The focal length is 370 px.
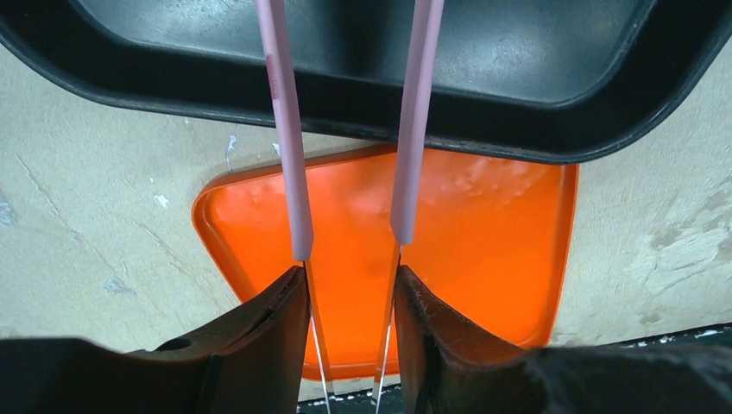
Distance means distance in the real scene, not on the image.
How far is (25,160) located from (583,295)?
1.047 feet

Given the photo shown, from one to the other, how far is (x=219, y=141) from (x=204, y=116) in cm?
3.6

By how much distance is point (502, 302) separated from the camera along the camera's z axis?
238 millimetres

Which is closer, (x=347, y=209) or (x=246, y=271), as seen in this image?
(x=347, y=209)

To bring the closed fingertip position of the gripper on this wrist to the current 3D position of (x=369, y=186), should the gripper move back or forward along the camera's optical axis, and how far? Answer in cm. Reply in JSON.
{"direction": "forward", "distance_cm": 3.2}

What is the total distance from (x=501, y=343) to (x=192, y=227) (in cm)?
17.8

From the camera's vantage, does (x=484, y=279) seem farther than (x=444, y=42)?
Yes

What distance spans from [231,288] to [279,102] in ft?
0.470

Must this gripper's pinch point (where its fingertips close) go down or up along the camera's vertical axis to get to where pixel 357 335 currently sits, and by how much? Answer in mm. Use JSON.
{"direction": "down", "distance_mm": 63}

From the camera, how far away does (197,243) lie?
20.9 cm

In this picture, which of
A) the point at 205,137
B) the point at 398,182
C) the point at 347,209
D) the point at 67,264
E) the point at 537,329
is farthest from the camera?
the point at 537,329

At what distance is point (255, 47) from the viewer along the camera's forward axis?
0.143 meters

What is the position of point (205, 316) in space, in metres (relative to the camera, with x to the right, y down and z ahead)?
(-0.113, 0.072, 0.251)

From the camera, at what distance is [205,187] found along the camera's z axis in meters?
0.179

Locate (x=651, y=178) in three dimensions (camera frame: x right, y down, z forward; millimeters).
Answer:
(140, -16, 183)

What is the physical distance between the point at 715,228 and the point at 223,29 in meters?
0.268

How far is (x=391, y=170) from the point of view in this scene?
174 mm

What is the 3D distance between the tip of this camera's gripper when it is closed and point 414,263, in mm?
75

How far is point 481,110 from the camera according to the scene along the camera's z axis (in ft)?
0.505

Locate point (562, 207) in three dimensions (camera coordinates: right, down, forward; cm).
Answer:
(9.8, -0.2, 18.9)

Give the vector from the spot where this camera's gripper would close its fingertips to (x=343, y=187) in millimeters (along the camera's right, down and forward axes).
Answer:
(-6, -36, 32)

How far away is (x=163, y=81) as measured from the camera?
0.137 metres

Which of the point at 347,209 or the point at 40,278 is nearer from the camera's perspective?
the point at 347,209

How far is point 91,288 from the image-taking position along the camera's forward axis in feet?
0.762

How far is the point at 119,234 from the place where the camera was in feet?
0.669

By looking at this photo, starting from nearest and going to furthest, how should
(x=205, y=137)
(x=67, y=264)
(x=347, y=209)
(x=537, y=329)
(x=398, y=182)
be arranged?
(x=398, y=182) → (x=205, y=137) → (x=347, y=209) → (x=67, y=264) → (x=537, y=329)

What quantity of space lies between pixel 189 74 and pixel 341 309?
0.162 metres
